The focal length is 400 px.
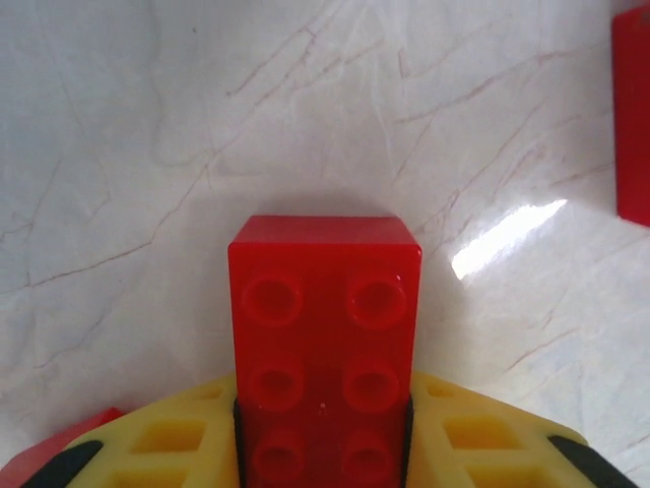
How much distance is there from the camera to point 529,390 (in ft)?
0.307

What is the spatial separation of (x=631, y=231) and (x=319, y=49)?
0.239 feet

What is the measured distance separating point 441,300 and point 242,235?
0.046m

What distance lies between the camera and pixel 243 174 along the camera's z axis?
8.0 cm

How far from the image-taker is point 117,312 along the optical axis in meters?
0.090

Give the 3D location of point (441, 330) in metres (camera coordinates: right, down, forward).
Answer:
(0.027, 0.019, 0.089)

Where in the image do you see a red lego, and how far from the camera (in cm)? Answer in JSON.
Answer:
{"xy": [322, 346], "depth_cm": 6.9}

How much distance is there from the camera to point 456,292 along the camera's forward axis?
8.6 cm

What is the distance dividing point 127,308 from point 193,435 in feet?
0.115

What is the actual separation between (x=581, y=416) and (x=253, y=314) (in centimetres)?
8.5

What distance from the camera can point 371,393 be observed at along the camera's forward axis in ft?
0.234

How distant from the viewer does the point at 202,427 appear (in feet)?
0.223

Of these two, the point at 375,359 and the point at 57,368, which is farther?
the point at 57,368

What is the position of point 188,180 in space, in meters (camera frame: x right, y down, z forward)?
(-0.026, -0.013, 0.081)

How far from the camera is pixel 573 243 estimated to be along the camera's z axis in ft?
0.271

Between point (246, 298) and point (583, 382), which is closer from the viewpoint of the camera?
point (246, 298)

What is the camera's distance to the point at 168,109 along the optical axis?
77 millimetres
